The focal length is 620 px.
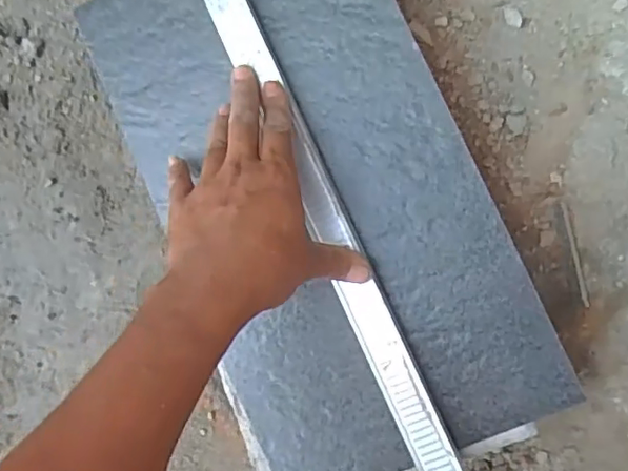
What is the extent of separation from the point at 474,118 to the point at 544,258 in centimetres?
12.1

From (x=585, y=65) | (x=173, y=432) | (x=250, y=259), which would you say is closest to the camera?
(x=173, y=432)

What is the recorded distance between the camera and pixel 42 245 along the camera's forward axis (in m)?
0.585

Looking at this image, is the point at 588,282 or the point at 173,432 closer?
the point at 173,432

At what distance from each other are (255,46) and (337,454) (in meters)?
0.288

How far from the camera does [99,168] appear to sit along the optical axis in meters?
0.571

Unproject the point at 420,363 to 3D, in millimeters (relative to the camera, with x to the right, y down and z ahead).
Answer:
(72, 86, 420)

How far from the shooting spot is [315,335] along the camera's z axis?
43.5cm

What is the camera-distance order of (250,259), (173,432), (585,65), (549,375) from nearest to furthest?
(173,432) → (250,259) → (549,375) → (585,65)

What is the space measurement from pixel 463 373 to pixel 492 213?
0.108 meters

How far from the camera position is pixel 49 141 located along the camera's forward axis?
0.580 metres

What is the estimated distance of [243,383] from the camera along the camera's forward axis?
447 millimetres

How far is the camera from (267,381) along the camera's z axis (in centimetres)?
44.2

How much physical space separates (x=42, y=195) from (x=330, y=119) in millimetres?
315

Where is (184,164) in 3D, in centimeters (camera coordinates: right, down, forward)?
(-8.9, -4.9, 42.3)

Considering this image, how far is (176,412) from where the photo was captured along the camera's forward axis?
284 mm

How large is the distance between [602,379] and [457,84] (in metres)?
0.255

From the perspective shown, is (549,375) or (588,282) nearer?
(549,375)

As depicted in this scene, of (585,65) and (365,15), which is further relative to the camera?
(585,65)

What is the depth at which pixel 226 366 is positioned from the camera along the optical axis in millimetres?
447

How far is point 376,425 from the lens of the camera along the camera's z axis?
0.428m

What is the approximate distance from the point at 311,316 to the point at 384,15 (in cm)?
21.4

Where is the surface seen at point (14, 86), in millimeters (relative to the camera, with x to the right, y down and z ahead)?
(-285, -142, 584)
